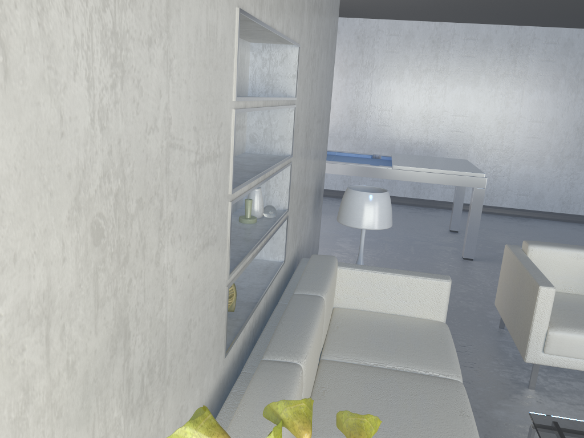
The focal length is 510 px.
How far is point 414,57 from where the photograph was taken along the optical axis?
6.84 meters

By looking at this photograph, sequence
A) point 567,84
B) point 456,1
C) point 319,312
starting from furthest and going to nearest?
point 567,84
point 456,1
point 319,312

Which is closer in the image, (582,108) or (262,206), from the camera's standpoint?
(262,206)

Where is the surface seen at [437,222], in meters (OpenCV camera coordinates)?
(1.83, 0.05, 6.39)

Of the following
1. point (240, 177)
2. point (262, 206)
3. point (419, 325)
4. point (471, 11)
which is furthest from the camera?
point (471, 11)

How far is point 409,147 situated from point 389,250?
99.6 inches

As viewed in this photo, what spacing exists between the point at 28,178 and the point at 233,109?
2.64ft

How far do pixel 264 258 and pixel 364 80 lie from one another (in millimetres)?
5197

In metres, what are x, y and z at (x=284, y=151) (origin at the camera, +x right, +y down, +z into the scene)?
(-0.03, -0.30, 2.28)

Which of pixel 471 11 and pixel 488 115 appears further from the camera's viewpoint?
pixel 488 115

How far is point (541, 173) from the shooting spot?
6.88 metres

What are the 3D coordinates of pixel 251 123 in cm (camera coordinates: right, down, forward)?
(-18, -43, 228)

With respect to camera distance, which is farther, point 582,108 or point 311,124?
point 582,108

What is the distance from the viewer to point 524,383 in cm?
280

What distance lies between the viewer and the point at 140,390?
95cm

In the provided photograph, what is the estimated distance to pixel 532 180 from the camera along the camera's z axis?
692 centimetres

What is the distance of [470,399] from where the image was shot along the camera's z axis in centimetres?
261

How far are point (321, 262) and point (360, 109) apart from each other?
498 centimetres

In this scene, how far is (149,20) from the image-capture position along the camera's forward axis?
828 millimetres

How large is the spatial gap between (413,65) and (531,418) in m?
5.57

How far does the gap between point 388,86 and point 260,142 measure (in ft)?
16.9

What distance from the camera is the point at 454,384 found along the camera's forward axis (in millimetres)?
2057

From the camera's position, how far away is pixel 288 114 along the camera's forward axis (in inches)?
88.1
